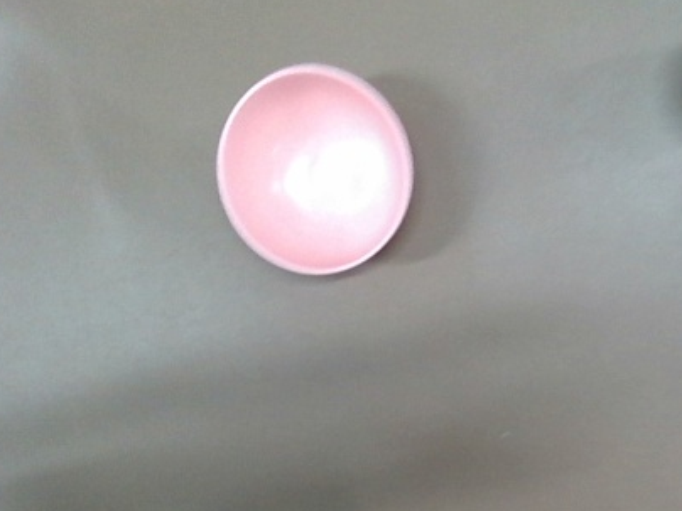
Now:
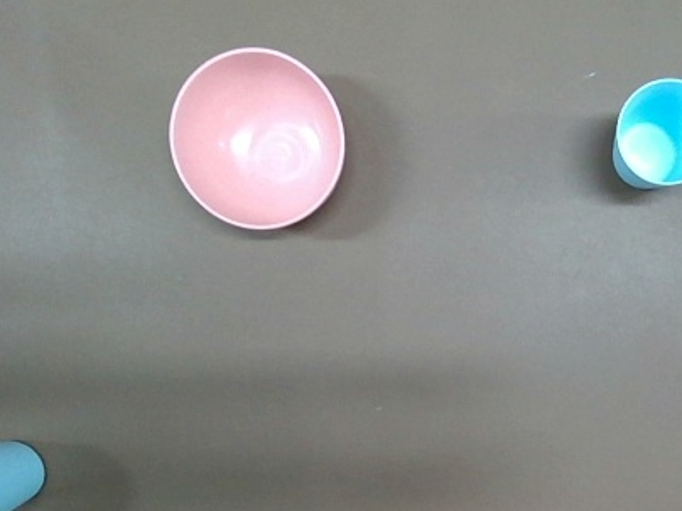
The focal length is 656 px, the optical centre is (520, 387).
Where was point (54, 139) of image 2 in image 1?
[112, 224]
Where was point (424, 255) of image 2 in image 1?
[521, 254]
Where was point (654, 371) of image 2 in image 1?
out of view
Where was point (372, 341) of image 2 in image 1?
[483, 363]
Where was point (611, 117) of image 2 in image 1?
out of view
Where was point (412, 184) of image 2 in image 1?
[490, 177]
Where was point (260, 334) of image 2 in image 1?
[363, 381]
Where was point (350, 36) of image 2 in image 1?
[384, 25]
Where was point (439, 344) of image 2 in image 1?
[558, 351]
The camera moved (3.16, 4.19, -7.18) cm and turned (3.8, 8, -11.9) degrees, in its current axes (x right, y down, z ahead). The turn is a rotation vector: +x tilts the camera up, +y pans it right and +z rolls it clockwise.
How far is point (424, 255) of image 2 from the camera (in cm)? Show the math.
In image 1: (521, 254)
Lens distortion: small
With the camera's turn undone = (521, 254) rotated by (-3.8, -8, 11.9) degrees = (453, 291)
Disparity in y = 291 - 255 = 36 px
Pixels from centre = 291 - 387 = -96 px
Depth = (focal length * move down - pixels from centre * move ahead) / disparity = (656 * 4.19 - (-96) * (-7.18)) / 36 = (2748.64 - 689.28) / 36 = 2059.36 / 36 = 57.2 cm
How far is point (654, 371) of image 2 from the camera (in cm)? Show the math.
In image 1: out of view, so can't triangulate
Depth: about 58.2 cm
